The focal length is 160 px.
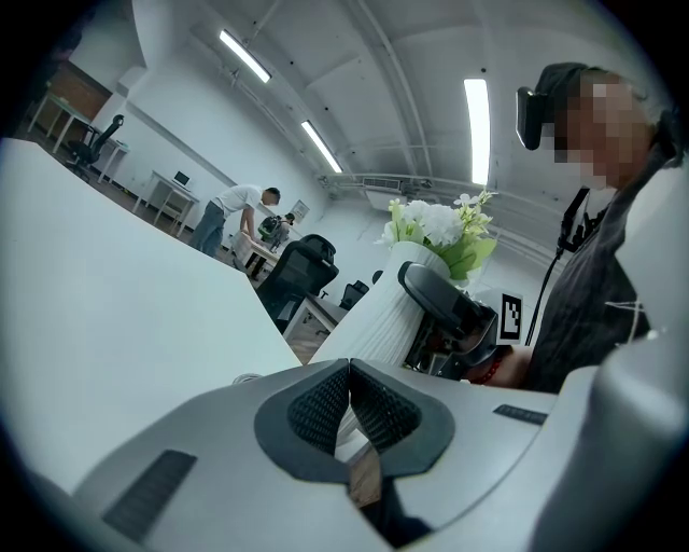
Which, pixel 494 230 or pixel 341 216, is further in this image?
pixel 341 216

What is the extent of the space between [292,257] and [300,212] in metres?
3.846

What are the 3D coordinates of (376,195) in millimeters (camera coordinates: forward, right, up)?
(3138, 625, 1684)

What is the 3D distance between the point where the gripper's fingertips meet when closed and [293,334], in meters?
1.063

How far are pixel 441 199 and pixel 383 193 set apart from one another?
1.140m

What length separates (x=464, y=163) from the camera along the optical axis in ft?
6.308

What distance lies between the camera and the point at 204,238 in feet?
5.005

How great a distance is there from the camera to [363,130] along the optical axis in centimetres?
244.9

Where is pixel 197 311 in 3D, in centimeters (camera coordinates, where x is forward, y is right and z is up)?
(21.8, -25.4, -5.9)

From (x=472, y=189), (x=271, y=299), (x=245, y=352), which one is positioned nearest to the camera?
(x=245, y=352)

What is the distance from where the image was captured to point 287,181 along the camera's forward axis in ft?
12.135

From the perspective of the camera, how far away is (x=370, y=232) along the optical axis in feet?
11.884

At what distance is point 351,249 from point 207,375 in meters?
3.652

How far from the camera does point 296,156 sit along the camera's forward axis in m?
3.543

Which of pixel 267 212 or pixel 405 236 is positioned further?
pixel 267 212

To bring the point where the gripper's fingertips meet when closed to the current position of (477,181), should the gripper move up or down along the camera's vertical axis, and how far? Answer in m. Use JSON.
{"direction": "up", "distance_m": 1.192}

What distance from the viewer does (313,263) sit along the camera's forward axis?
1.059 m

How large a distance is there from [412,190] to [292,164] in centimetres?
302.4

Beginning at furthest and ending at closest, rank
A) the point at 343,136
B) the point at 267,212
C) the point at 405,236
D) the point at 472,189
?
the point at 267,212 → the point at 343,136 → the point at 472,189 → the point at 405,236

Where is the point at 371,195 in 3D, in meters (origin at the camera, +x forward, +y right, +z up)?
(3.227, 0.550, 1.728)

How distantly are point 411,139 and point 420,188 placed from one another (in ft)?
2.940

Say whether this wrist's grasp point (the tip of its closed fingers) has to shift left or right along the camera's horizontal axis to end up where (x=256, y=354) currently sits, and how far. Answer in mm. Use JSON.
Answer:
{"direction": "left", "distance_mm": 156}

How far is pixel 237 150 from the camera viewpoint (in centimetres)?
264.2

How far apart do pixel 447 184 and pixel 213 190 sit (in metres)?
4.730

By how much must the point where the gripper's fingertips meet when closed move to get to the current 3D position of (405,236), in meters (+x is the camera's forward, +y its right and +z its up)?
(0.078, 0.064, 0.102)

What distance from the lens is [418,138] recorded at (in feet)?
6.658

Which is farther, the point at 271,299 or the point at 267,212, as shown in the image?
the point at 267,212
